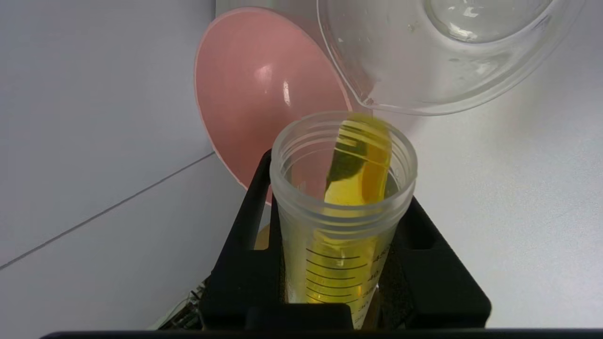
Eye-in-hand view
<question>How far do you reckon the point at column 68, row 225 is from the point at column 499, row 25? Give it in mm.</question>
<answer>399</answer>
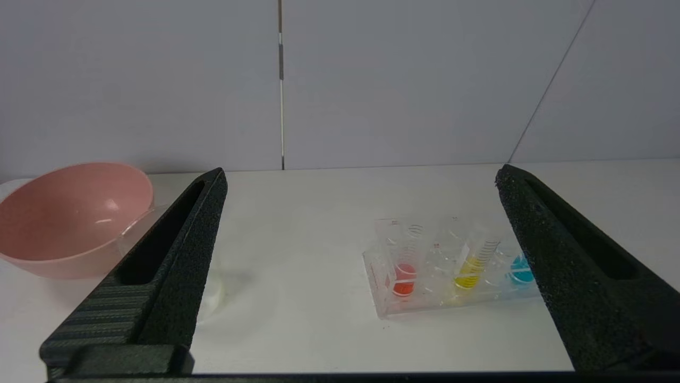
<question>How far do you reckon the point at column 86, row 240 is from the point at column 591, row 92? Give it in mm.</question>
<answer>744</answer>
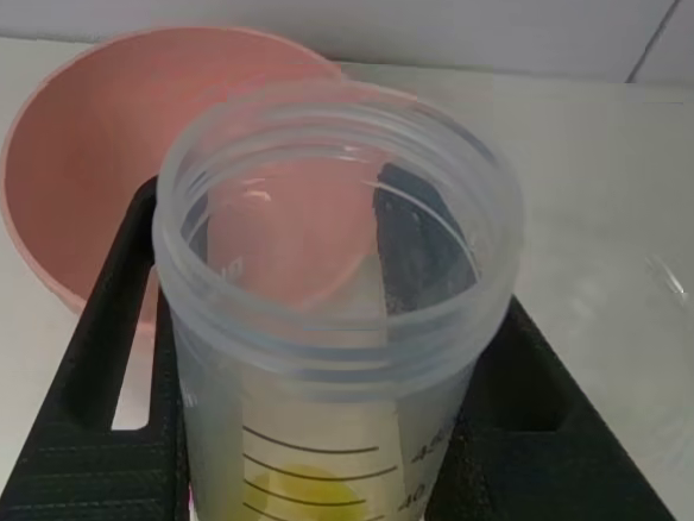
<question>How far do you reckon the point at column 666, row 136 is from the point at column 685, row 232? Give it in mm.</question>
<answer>62</answer>
